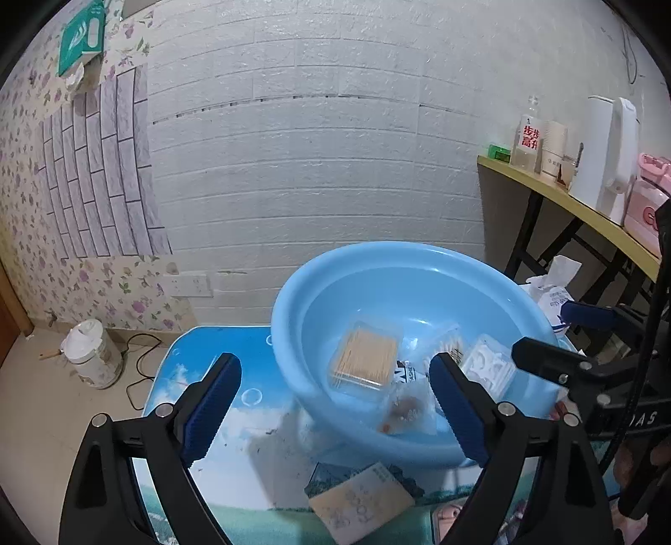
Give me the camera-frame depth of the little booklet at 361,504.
approx. 12.5 cm
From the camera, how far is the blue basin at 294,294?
approx. 21.8 cm
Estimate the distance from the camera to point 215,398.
approx. 7.9 cm
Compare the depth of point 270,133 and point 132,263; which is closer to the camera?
point 270,133
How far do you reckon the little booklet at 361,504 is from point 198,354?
approx. 23.8 cm
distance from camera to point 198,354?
approx. 26.5 cm
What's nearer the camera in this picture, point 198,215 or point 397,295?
point 397,295
